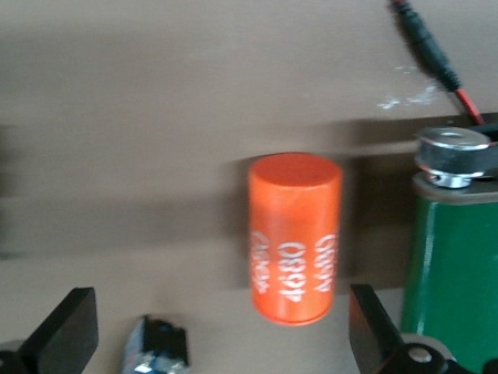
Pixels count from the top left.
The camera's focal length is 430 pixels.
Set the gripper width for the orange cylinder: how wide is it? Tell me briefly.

The orange cylinder has a width of 4.4 cm.

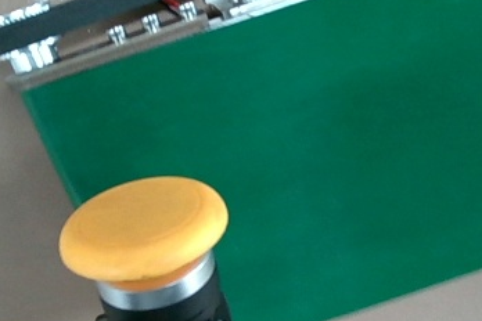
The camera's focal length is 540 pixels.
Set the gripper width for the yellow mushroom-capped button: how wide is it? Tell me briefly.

The yellow mushroom-capped button has a width of 3.9 cm.

